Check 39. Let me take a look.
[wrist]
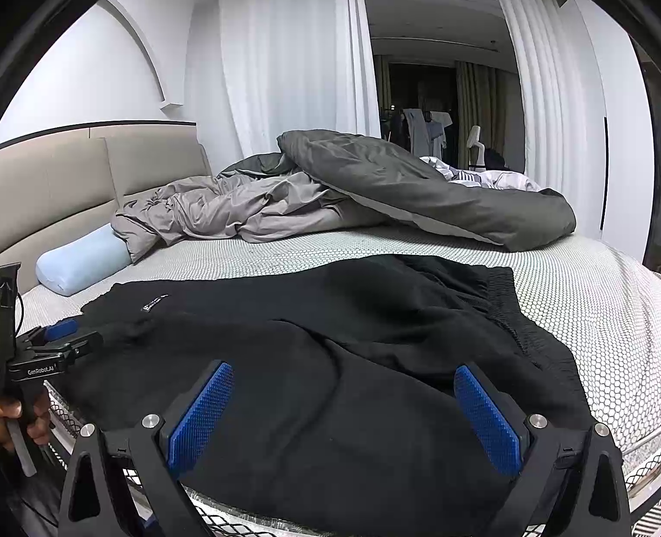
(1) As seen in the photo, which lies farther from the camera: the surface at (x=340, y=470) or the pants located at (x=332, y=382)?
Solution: The pants located at (x=332, y=382).
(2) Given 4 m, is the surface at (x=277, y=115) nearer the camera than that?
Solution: Yep.
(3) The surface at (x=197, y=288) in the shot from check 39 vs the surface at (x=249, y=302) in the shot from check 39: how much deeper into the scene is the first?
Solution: About 0.071 m.
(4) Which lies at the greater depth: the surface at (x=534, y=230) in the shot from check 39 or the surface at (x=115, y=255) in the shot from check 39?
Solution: The surface at (x=115, y=255) in the shot from check 39.
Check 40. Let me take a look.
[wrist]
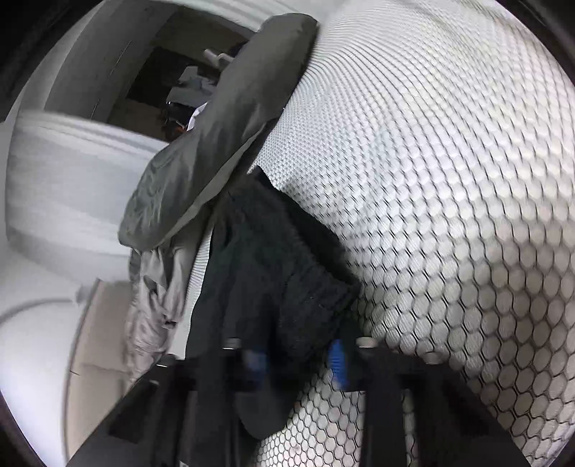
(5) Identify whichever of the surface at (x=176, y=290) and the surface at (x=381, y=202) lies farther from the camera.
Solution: The surface at (x=176, y=290).
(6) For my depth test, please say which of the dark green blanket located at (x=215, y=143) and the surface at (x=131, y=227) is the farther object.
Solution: The surface at (x=131, y=227).
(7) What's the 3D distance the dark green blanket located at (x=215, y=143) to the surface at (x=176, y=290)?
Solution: About 0.538 m.
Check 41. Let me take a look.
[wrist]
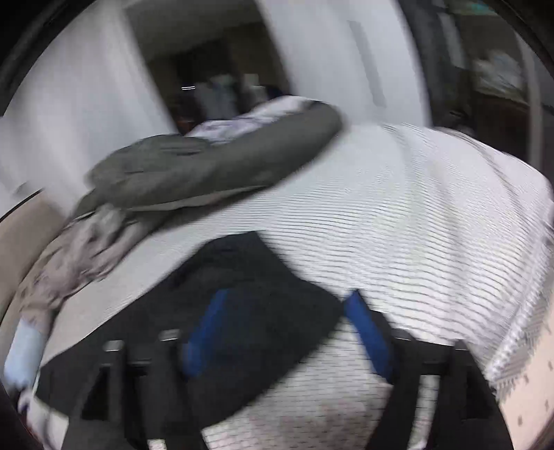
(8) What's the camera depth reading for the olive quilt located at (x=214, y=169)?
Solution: About 0.545 m.
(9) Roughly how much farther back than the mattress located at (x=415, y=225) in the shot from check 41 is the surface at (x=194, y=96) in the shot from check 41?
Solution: About 2.676 m.
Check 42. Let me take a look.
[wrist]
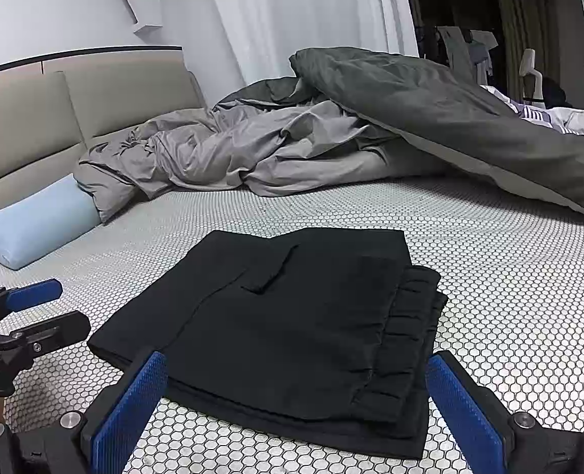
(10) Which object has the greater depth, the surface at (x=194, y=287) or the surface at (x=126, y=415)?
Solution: The surface at (x=194, y=287).
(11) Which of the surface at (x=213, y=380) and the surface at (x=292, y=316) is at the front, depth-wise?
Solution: The surface at (x=213, y=380).
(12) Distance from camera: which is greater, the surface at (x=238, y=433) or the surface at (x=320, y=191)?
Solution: The surface at (x=320, y=191).
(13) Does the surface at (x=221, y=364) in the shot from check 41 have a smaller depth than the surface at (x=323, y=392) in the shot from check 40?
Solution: Nope.
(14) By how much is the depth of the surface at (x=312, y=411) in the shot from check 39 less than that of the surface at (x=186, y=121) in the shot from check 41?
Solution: 2.783 m.
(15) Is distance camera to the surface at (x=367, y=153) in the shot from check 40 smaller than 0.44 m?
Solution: Yep.
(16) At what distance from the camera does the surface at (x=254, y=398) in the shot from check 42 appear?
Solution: About 0.202 m.
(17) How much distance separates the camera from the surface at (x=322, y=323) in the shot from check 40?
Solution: About 0.118 m.
